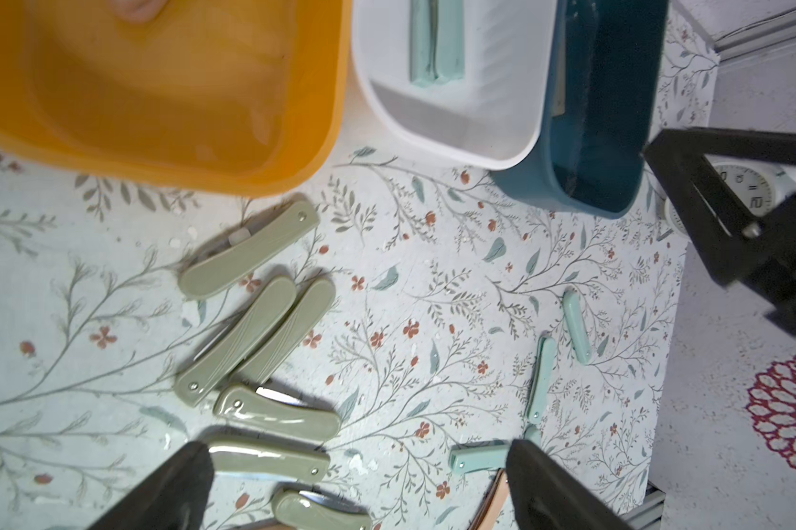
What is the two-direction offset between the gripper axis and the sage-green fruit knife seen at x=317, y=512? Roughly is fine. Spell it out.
Two inches left, seven inches down
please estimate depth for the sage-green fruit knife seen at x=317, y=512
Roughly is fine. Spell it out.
Ten inches
